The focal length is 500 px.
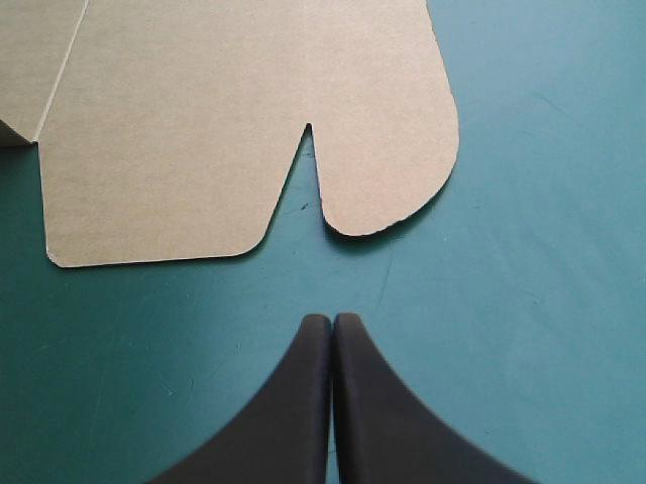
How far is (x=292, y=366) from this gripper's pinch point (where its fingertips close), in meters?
0.031

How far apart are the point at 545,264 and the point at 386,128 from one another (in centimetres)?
12.8

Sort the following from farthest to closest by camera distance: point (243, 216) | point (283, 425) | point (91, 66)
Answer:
point (91, 66) > point (243, 216) > point (283, 425)

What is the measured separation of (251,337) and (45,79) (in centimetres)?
23.4

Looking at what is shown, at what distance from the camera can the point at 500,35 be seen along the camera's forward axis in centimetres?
38.3

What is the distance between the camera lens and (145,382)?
238mm

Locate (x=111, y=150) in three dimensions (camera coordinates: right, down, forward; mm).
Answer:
(-131, -42, 313)

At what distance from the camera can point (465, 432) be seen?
230 mm

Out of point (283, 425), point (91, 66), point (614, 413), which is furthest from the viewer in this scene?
point (91, 66)

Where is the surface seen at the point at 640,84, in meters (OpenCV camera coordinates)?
(0.226, -0.096, 0.358)

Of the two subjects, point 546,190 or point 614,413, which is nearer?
point 614,413

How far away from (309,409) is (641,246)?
0.907 feet

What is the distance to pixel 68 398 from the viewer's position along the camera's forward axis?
0.233 meters

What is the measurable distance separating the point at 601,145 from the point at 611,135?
12 mm

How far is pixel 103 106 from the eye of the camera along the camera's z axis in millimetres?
334

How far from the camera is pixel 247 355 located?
0.808ft

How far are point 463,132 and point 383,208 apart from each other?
0.275 ft

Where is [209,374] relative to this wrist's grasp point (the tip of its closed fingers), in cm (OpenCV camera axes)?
(-5.5, 4.3, 11.8)

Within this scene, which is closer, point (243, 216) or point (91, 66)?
point (243, 216)

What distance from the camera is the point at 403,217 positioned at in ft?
0.957

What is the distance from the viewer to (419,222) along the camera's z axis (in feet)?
0.955

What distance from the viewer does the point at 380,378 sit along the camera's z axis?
88 mm

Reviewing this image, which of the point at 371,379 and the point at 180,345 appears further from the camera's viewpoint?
the point at 180,345

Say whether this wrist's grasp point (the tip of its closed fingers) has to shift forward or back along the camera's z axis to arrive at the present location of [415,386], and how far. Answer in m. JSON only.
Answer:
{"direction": "forward", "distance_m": 0.118}

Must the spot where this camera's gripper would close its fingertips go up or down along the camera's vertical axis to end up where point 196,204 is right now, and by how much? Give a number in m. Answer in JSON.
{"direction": "up", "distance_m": 0.041}

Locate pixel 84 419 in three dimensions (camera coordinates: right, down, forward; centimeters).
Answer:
(-10.8, 9.1, 22.8)

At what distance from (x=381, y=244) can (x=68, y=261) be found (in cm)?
17.0
